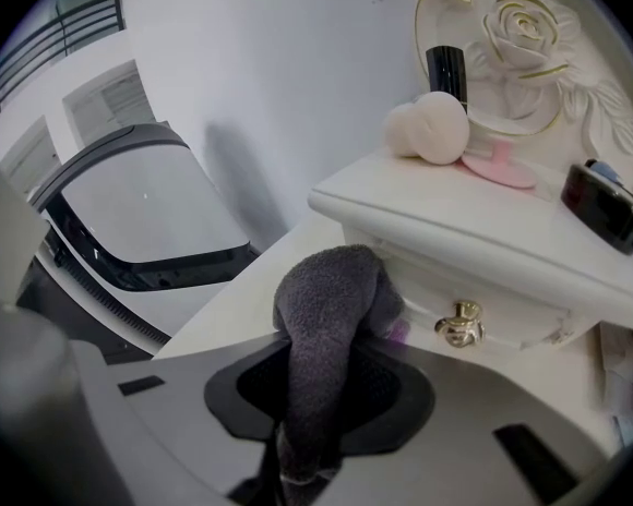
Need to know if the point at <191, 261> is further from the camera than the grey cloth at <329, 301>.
yep
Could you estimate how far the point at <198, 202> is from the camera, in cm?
Its depth is about 29.8 centimeters.
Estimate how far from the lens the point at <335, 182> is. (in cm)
Around 8.8 centimeters.
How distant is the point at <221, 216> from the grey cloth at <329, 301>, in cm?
~37.2 centimeters
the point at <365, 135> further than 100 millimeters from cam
yep
